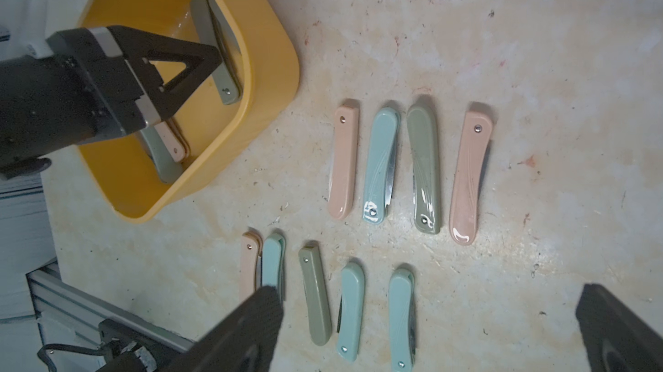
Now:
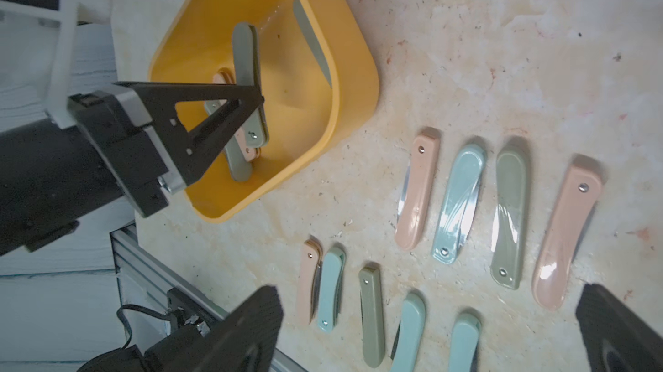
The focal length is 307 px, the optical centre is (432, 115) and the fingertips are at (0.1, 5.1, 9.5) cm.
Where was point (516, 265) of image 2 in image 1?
[434, 211]
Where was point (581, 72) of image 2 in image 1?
[466, 30]
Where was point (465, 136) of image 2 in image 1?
[380, 102]
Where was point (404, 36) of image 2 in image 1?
[318, 17]
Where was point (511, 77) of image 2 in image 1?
[412, 42]
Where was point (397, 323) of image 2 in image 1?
[339, 296]
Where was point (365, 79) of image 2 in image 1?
[283, 57]
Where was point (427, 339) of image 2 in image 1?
[369, 305]
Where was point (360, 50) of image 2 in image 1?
[274, 31]
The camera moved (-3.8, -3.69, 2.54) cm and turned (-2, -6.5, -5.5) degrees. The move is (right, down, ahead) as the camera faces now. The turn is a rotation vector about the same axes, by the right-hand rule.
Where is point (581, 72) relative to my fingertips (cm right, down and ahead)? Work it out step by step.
In image 1: (466, 30)
Lens distortion: small
Without the rotation = (466, 30) rotated by (2, 6.5, 5.5) degrees = (511, 22)
Shift in x = 511 - 581 = -70 px
Pixels from centre = 511 - 432 = 79 px
Depth = (focal length × move right - pixels from centre × move ahead) / shift = (307 × (-3.8) - 79 × 2.54) / (-70) = (-1166.6 - 200.66) / (-70) = -1367.26 / (-70) = 19.5 cm
Right of the camera = (x - centre x) × depth / focal length = (581 - 432) × 19.5 / 307 = 9.5 cm
Down from the camera = (y - centre y) × depth / focal length = (72 - 115) × 19.5 / 307 = -2.7 cm
From the fingertips = (right, down, depth) - fingertips = (9.5, -2.7, 19.5) - (0.1, 5.1, 9.5) = (9.4, -7.8, 10.0) cm
Between the fingers? no
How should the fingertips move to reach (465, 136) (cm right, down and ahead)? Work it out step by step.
In image 1: (380, 102)
Lens distortion: small
Without the rotation = (380, 102) rotated by (2, 6.5, 5.5) degrees = (417, 88)
Shift in x = 417 - 465 = -48 px
Pixels from centre = 417 - 432 = -15 px
Depth = (focal length × move right - pixels from centre × move ahead) / shift = (307 × (-3.8) - (-15) × 2.54) / (-48) = (-1166.6 - (-38.1)) / (-48) = -1128.5 / (-48) = 23.5 cm
Right of the camera = (x - centre x) × depth / focal length = (465 - 432) × 23.5 / 307 = 2.5 cm
Down from the camera = (y - centre y) × depth / focal length = (136 - 115) × 23.5 / 307 = 1.6 cm
From the fingertips = (right, down, depth) - fingertips = (2.5, 1.6, 23.5) - (0.1, 5.1, 9.5) = (2.4, -3.5, 14.0) cm
Between the fingers? no
